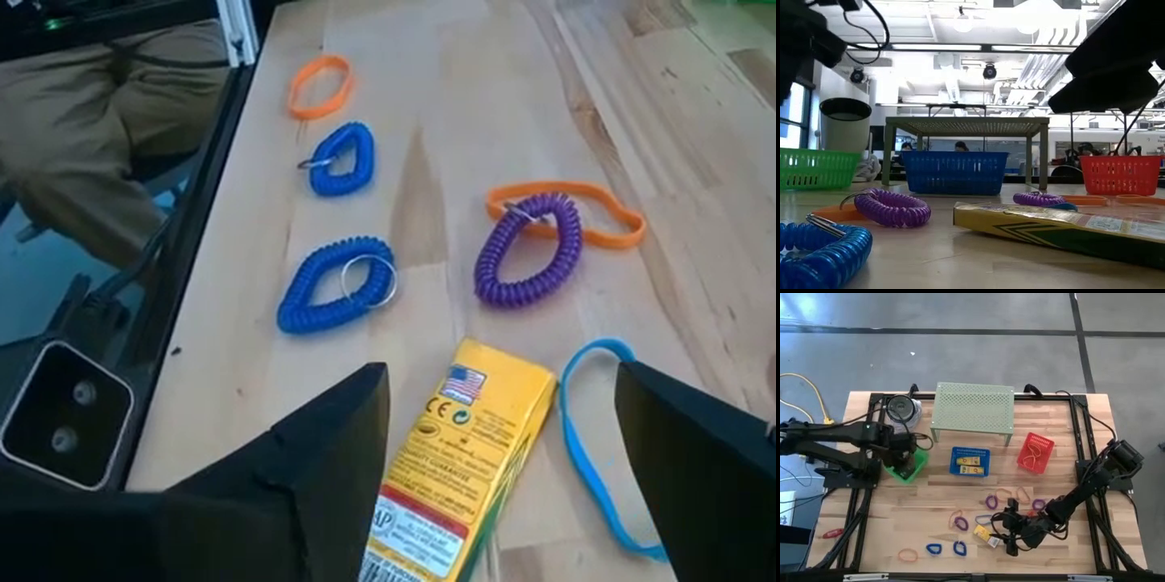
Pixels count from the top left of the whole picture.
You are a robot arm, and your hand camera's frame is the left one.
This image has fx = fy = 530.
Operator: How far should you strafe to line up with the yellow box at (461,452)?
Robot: The side offset from the fingertips to the yellow box at (461,452) works out to 0.011 m to the left.
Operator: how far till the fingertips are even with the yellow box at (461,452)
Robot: The axial distance from the jaws to the yellow box at (461,452) is 0.046 m.
